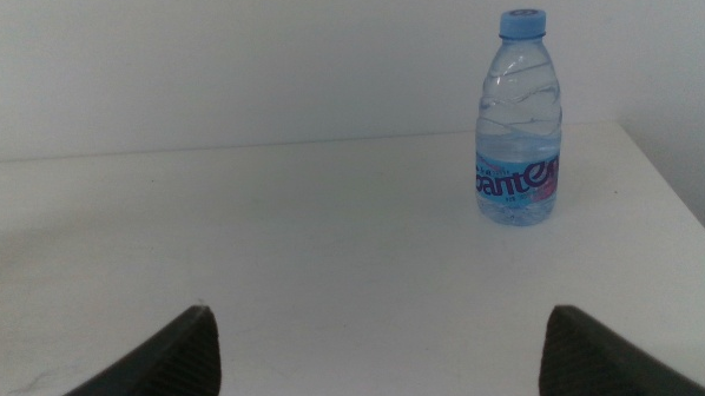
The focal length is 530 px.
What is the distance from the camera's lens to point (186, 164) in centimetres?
60.8

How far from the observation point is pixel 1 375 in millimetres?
353

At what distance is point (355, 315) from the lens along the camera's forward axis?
0.37 m

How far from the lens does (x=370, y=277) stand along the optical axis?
1.338ft

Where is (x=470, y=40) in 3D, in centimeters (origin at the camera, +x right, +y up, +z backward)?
(12.6, 16.8, -57.3)

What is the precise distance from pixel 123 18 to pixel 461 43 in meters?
0.37

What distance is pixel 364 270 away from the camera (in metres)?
0.41

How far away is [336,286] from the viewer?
402mm

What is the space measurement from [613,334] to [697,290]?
1.039ft

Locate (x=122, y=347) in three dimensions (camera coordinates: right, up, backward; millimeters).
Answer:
(-158, -103, -368)

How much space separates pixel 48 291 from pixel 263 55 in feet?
1.06

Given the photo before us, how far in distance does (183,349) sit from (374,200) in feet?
1.36

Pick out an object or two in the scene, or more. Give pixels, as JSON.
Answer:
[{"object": "water bottle", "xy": [518, 121]}]

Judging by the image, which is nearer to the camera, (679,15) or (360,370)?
(360,370)

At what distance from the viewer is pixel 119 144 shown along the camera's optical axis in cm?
68.0

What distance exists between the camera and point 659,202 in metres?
0.46

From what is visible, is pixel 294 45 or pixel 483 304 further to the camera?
pixel 294 45

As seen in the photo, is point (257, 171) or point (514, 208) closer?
point (514, 208)
